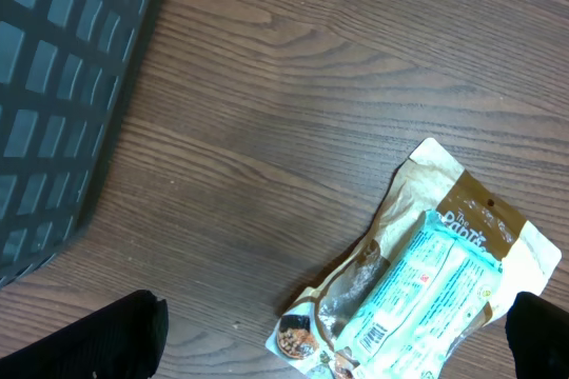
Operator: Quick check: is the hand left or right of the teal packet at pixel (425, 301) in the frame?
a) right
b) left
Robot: b
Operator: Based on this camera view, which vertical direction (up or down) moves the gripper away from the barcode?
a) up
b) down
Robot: a
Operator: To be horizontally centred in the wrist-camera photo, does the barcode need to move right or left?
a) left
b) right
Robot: a
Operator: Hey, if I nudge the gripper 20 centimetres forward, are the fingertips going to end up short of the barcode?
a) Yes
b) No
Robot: b
